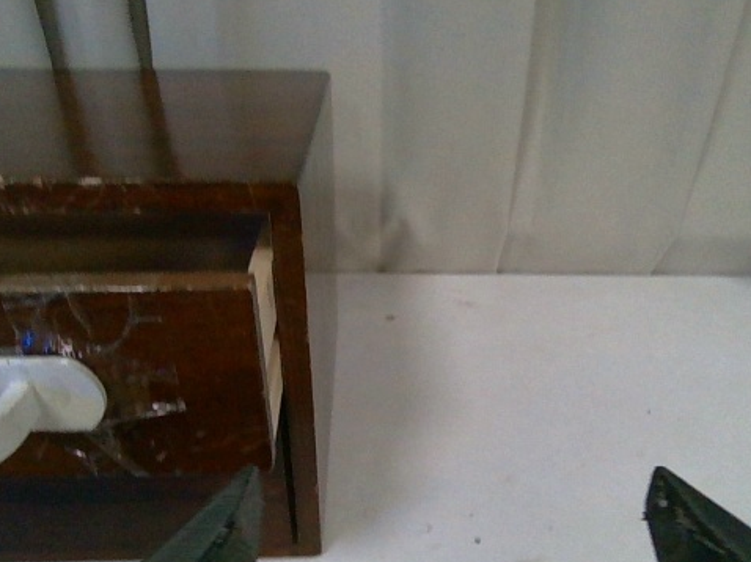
Q1. Does the handle at (30, 393) lie on the left-hand or right-hand side of the gripper?
A1. left

Q2. Along the direction of approach, how far does the handle at (30, 393) lie ahead of the tips? (in cm) Round it. Digits only.
A2. 9

